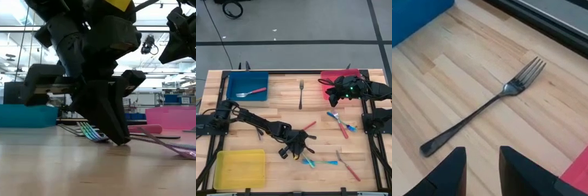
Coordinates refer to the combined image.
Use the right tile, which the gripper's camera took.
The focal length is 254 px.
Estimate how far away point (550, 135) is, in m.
0.309
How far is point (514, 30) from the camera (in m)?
0.414
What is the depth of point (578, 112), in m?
0.316
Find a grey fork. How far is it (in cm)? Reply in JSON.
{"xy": [482, 106], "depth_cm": 34.8}
